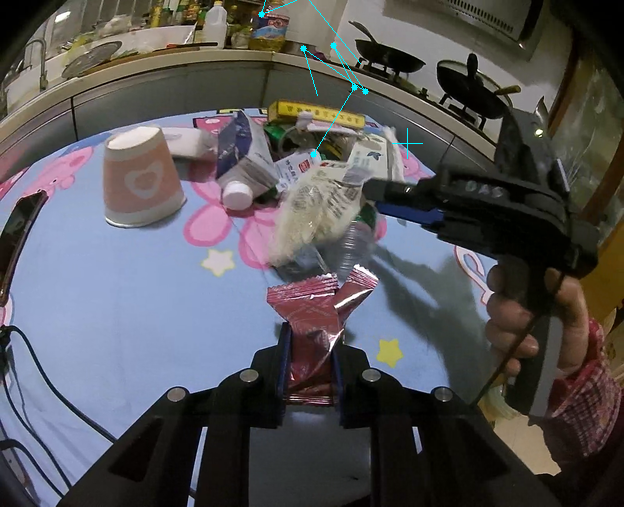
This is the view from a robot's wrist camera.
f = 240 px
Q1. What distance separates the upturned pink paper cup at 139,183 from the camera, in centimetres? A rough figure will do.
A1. Approximately 15 cm

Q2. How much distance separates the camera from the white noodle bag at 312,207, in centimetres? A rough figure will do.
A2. Approximately 18 cm

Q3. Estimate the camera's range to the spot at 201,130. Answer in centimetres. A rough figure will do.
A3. Approximately 20 cm

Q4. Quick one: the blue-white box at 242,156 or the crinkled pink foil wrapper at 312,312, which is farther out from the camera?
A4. The blue-white box

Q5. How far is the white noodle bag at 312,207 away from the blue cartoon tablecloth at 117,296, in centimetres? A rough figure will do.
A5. Approximately 17 cm

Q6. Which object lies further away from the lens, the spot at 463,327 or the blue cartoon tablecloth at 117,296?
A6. The spot at 463,327

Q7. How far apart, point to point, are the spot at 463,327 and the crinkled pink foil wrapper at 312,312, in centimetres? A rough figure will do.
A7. Approximately 21 cm

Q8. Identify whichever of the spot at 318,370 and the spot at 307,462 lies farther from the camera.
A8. The spot at 307,462

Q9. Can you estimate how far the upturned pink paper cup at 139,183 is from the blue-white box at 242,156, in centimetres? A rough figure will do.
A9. Approximately 9 cm

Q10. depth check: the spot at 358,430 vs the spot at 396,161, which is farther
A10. The spot at 396,161

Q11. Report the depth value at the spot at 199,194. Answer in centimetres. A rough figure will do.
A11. Approximately 22 cm

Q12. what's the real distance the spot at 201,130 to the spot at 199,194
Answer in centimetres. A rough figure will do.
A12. Approximately 7 cm

